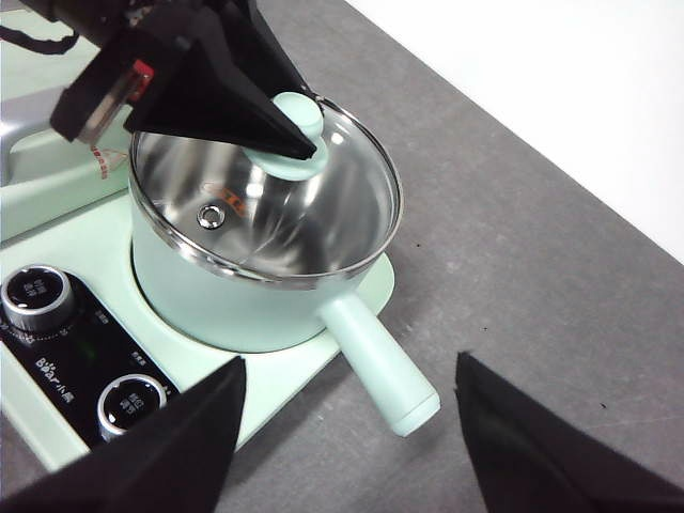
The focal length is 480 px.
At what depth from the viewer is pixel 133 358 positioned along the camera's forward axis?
0.280 m

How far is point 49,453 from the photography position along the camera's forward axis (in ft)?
0.792

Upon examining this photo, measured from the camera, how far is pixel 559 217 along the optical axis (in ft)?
1.969

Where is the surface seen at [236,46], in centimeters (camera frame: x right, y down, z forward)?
(-5.9, -10.8, 25.0)

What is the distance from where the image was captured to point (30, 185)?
286mm

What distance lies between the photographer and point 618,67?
0.565 m

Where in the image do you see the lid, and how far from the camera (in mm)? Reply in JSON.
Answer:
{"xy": [353, 204], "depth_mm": 316}

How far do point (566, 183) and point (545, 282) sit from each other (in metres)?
0.199

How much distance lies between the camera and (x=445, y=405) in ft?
1.300

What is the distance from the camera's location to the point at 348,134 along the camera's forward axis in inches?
12.50

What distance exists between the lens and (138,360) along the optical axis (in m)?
0.280

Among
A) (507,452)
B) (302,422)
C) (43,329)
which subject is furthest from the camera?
(302,422)

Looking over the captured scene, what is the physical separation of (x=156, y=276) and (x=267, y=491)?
15.9cm

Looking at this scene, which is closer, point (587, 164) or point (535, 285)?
point (535, 285)

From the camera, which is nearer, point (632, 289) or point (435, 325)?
point (435, 325)

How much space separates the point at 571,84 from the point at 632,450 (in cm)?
42.7

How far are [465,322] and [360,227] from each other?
0.194 m

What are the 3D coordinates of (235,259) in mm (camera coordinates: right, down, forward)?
(-77, 3, 325)
